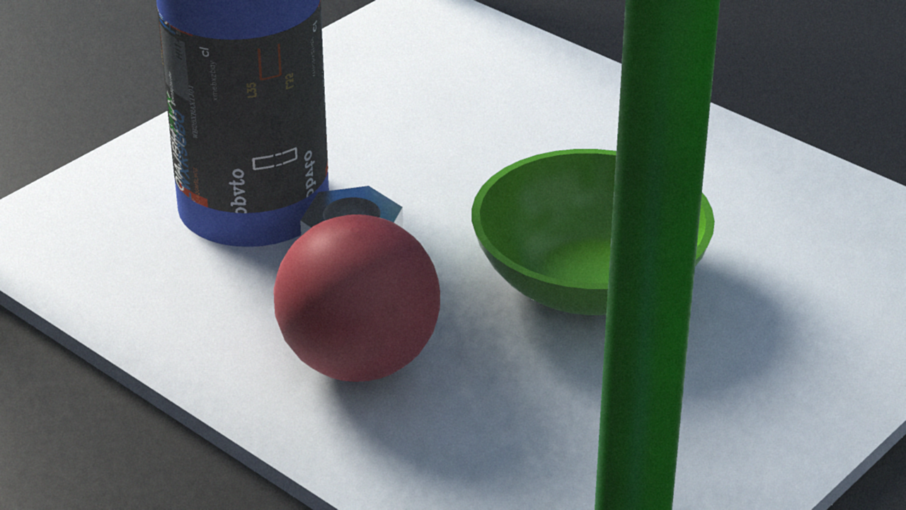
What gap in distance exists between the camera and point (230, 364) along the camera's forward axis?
2.127 ft

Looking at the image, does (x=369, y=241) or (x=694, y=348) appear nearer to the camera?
(x=369, y=241)

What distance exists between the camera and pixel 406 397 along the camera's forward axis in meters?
0.635

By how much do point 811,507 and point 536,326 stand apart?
12.0 centimetres

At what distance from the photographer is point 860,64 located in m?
0.820

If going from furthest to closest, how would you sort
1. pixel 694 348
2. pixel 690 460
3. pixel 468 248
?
pixel 468 248 → pixel 694 348 → pixel 690 460

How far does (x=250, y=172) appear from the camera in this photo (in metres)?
0.683

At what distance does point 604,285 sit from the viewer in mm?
638

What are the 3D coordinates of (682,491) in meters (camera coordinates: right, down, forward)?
(0.071, 0.073, 0.599)

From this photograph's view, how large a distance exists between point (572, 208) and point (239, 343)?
0.133 meters

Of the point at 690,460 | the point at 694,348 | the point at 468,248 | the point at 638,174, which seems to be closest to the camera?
the point at 638,174

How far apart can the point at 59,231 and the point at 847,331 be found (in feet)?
0.935

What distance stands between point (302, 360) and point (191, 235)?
0.332 feet

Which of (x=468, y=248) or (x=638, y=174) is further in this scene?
(x=468, y=248)

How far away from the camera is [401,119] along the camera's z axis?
771mm

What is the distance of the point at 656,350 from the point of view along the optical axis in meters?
0.450

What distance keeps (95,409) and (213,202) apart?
9.3cm

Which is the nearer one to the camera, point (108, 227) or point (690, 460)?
point (690, 460)

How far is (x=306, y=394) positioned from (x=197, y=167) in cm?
10.2

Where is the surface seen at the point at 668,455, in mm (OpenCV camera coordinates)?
(53, 49, 473)

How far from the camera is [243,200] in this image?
68.9 centimetres

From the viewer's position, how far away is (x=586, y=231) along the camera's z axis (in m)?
0.702

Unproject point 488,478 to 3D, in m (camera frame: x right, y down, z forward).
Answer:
(0.011, 0.070, 0.604)
